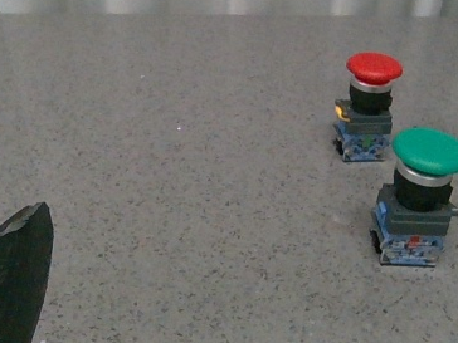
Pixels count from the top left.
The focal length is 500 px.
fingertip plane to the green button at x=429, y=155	13 cm
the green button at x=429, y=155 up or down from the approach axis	down
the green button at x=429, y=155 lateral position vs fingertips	right by 10 cm
